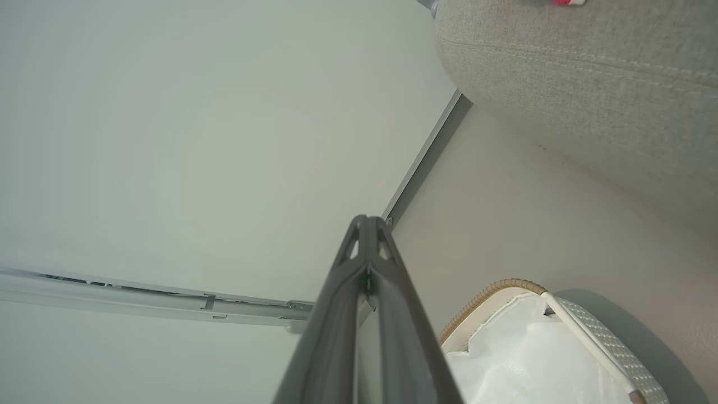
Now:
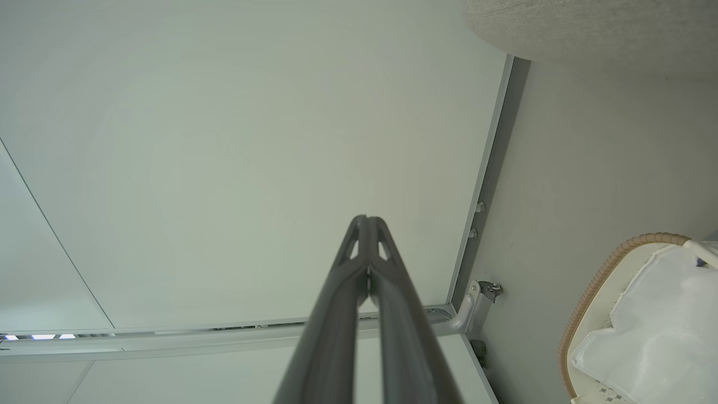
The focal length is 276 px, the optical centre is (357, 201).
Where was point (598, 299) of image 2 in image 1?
[463, 325]
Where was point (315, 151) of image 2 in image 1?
[246, 111]
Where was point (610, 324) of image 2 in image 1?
[466, 348]
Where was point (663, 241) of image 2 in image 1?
[527, 288]
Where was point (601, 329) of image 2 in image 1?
[458, 351]
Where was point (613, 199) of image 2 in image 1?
[495, 244]
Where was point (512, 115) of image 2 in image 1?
[441, 148]
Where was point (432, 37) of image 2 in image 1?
[399, 48]
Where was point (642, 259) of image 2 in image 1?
[506, 299]
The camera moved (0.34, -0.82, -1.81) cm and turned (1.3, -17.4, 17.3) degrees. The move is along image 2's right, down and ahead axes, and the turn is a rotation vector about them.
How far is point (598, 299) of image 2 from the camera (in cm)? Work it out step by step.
Same point in image 1: (463, 325)
Lens distortion: too large to triangulate
Depth: about 35.0 cm
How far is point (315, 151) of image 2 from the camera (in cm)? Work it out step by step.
Same point in image 1: (246, 111)
Lens distortion: small
Without the rotation = (246, 111) rotated by (-1.3, 17.4, -17.3) degrees = (316, 147)
Disparity in y = 147 - 151 = -4 px, too small to triangulate
Depth: about 65.8 cm
